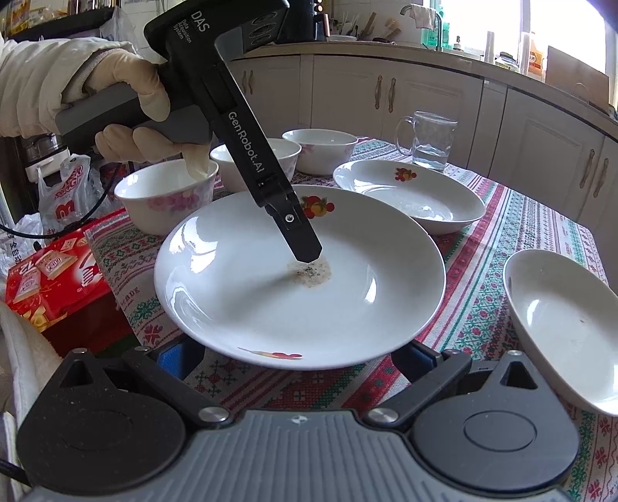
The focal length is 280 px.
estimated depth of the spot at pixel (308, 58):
107.8 cm
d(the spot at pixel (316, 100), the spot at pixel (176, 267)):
128.9 cm
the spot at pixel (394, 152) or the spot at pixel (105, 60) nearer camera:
the spot at pixel (105, 60)
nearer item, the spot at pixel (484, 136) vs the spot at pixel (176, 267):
the spot at pixel (176, 267)
